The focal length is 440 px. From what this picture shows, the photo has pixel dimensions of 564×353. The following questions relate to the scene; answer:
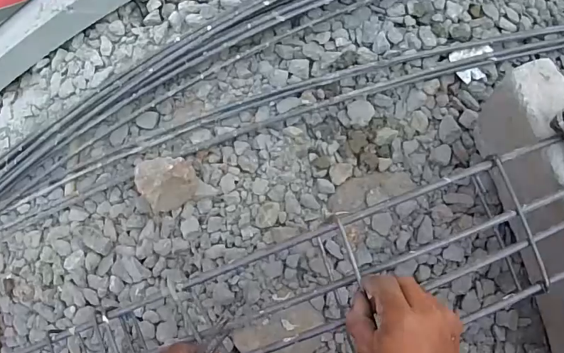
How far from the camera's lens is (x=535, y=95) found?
405 mm

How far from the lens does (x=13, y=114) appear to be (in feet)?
2.285

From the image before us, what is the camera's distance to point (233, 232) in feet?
1.938

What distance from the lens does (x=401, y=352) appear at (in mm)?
285

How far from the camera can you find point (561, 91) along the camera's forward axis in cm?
40.1

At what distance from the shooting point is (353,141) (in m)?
0.611

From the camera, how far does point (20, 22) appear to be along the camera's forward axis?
613 millimetres

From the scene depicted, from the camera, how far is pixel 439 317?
0.292 metres

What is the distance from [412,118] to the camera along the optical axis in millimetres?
613
